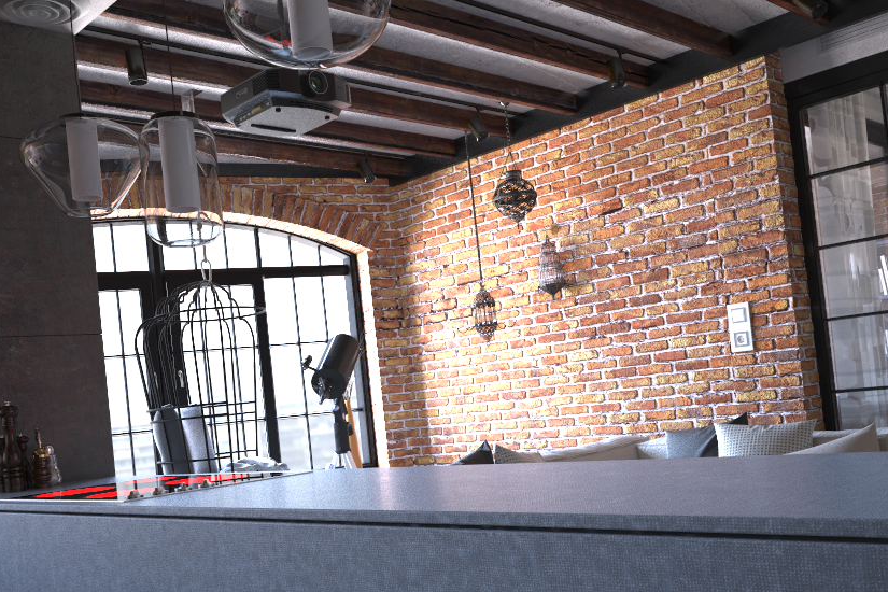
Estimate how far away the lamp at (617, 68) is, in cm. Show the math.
Edges: (620, 51), (612, 89)
Physical size ≈ 20.4 cm
Apparent size = √((620 − 612)² + (89 − 51)²) = 39 px
Focal length ≈ 950 px
Distance from the camera = focal length × physical size / apparent size = 950 × 20.4 / 39 = 496.9 cm
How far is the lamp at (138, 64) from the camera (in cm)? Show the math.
Edges: (134, 45), (140, 86)
Physical size ≈ 18.4 cm
Apparent size = √((140 − 134)² + (86 − 45)²) = 41 px
Distance from the camera = focal length × physical size / apparent size = 950 × 18.4 / 41 = 426.3 cm
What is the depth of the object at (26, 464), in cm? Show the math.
Edges: (21, 434), (32, 488)
Physical size ≈ 17.8 cm
Apparent size = √((32 − 21)² + (488 − 434)²) = 55 px
Distance from the camera = focal length × physical size / apparent size = 950 × 17.8 / 55 = 307.5 cm
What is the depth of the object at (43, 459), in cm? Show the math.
Edges: (37, 429), (39, 488)
Physical size ≈ 18.9 cm
Apparent size = √((39 − 37)² + (488 − 429)²) = 59 px
Distance from the camera = focal length × physical size / apparent size = 950 × 18.9 / 59 = 304.3 cm
